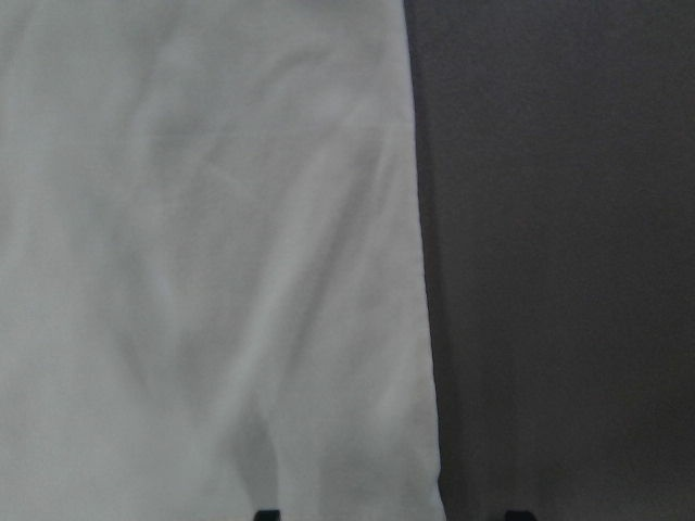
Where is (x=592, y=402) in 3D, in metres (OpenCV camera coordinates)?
(0.071, 0.042, 0.146)

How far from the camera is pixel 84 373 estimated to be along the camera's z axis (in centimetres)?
15.8

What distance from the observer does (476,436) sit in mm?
150

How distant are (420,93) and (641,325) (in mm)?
90

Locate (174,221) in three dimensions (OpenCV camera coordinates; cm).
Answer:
(-5.2, -1.1, 15.0)

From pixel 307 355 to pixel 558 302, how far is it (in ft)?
0.243

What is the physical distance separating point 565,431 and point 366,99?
4.42 inches

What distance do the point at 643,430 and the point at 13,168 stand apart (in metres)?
0.203

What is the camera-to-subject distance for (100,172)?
15.0 cm

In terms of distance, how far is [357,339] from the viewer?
0.148 meters

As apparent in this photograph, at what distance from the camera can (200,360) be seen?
15.4 centimetres

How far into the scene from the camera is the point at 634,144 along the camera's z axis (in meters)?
0.136

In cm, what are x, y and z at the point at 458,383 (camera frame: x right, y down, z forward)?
(3.3, 3.7, 14.9)

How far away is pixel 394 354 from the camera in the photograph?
0.148m

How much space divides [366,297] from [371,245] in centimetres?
1.5

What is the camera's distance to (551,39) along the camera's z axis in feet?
0.443

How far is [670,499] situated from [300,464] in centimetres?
11.0

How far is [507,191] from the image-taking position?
14.1 centimetres
